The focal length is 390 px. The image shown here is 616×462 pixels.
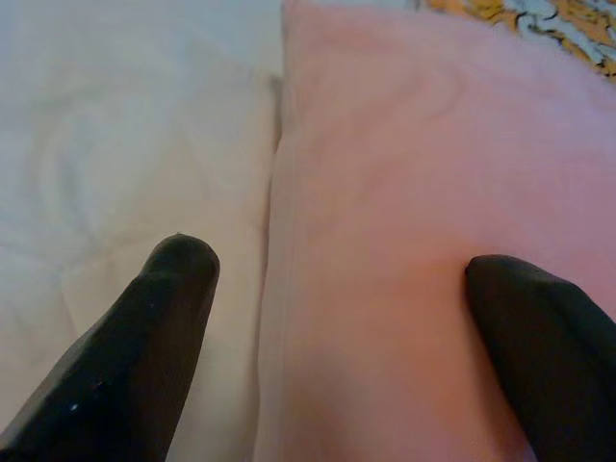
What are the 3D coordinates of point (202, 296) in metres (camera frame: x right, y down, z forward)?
(-0.025, 0.015, 0.090)

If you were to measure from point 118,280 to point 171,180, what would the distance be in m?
0.06

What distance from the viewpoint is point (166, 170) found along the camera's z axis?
0.22 metres

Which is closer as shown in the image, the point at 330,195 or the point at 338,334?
the point at 338,334

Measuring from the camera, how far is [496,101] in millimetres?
160

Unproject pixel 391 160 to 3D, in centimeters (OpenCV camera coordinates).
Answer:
(2.8, -2.4, 13.4)

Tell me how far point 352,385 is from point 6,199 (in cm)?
18.8

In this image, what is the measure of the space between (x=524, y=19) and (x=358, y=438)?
603mm

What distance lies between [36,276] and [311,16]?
0.19 meters

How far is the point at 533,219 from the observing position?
0.12m

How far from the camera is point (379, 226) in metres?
0.12

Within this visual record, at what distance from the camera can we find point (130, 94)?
0.785 ft

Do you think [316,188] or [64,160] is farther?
[64,160]

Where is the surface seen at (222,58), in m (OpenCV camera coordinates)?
(-0.064, -0.127, 0.286)

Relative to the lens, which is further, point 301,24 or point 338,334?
point 301,24

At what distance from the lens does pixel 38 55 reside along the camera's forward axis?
9.00 inches

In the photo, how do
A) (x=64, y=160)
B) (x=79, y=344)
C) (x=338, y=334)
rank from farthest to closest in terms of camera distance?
(x=64, y=160), (x=338, y=334), (x=79, y=344)

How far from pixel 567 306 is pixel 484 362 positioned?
0.03m

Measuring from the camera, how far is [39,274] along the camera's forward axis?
175mm

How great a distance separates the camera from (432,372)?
0.298 feet

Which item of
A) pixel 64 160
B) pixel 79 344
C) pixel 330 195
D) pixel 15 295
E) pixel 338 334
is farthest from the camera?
pixel 64 160

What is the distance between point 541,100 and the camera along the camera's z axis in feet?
0.53

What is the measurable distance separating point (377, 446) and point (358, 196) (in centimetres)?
7.1
